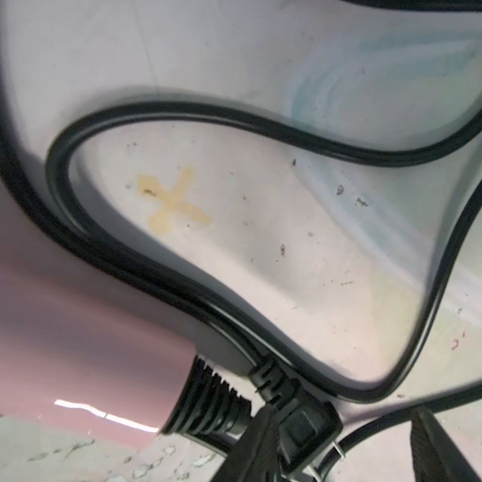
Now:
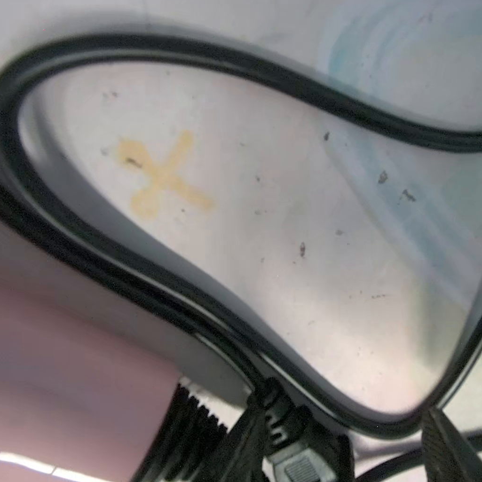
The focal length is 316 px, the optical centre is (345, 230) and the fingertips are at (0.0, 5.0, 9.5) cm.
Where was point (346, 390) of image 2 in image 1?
[329, 363]
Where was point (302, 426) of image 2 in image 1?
[294, 391]
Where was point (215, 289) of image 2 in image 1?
[217, 287]
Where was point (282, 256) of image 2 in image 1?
[267, 256]
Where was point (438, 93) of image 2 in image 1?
[375, 124]
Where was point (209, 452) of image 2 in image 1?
[224, 411]
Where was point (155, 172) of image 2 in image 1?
[166, 198]
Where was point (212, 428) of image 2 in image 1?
[225, 391]
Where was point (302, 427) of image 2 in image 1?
[294, 392]
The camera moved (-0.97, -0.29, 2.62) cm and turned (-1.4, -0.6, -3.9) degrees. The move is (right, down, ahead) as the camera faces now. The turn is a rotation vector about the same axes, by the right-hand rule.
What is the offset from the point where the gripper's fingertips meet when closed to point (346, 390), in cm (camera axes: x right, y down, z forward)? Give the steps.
Match in image 1: (329, 363)
Lens distortion: small
Corrected for the turn = (329, 363) rotated by (1.4, 0.6, 3.9) degrees = (324, 353)
Disparity in y = 353 − 390 = -37 px
Pixels from centre = 353 − 230 = 123 px
Depth = (focal length × move down − pixels from centre × move ahead) / disparity = (316 × (-0.29) − 123 × 2.62) / (-37) = (-91.64 − 322.26) / (-37) = -413.9 / (-37) = 11.2 cm
Right of the camera ≈ 0.1 cm
Down from the camera ≈ 5.3 cm
From the fingertips = (right, down, depth) − fingertips = (0.1, 5.3, 11.2) − (0.0, 5.0, 9.5) = (0.1, 0.3, 1.7) cm
Between the fingers? maybe
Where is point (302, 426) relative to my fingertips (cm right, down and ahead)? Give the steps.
Match in image 1: (294, 391)
Lens distortion: small
Corrected for the turn = (294, 391) rotated by (1.4, 0.6, 3.9) degrees = (288, 377)
Disparity in y = 377 − 426 = -49 px
Pixels from centre = 377 − 230 = 147 px
Depth = (focal length × move down − pixels from centre × move ahead) / disparity = (316 × (-0.29) − 147 × 2.62) / (-49) = (-91.64 − 385.14) / (-49) = -476.78 / (-49) = 9.7 cm
Right of the camera ≈ -1.3 cm
Down from the camera ≈ 5.6 cm
From the fingertips = (right, down, depth) − fingertips = (-1.3, 5.6, 9.7) − (0.0, 5.0, 9.5) = (-1.3, 0.6, 0.2) cm
Between the fingers? yes
